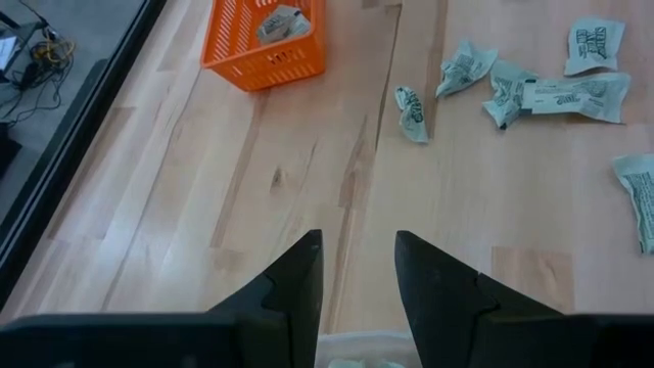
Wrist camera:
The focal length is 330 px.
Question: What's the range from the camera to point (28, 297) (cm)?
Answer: 32.8 cm

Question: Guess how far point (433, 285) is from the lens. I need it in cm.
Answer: 7.5 cm

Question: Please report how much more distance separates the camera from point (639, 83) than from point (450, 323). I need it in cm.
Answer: 15.3 cm

